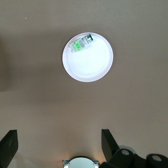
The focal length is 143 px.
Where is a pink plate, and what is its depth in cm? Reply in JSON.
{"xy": [87, 57], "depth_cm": 53.7}
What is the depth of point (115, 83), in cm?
57.2
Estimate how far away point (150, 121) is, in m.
0.630
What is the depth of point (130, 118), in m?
0.630
